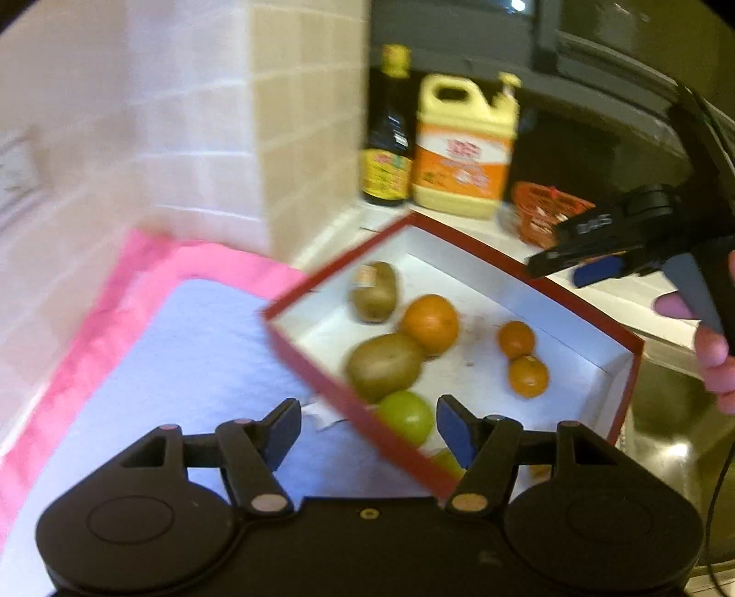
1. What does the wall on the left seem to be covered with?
Ceramic tiles
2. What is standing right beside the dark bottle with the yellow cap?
A yellow jug with a handle
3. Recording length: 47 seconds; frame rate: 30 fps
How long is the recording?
The recording is 47 seconds long.
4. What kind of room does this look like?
A kitchen
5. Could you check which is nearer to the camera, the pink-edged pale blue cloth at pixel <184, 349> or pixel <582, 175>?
The pink-edged pale blue cloth at pixel <184, 349> is closer to the camera.
